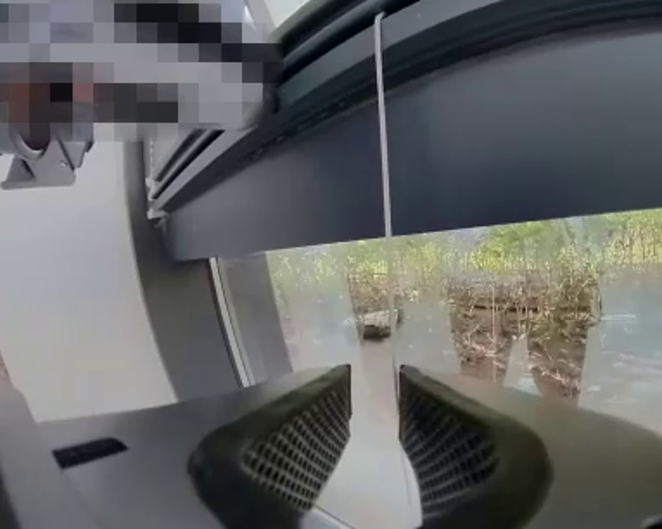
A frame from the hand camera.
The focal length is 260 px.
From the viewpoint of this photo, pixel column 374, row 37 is 3.0 in away.
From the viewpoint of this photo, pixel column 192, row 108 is 3.8 in away.
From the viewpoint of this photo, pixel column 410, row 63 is 3.1 in away.
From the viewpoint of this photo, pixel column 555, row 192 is 2.5 in away.
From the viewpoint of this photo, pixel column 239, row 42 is 4.0 in away.
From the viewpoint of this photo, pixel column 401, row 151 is 3.8 in away.
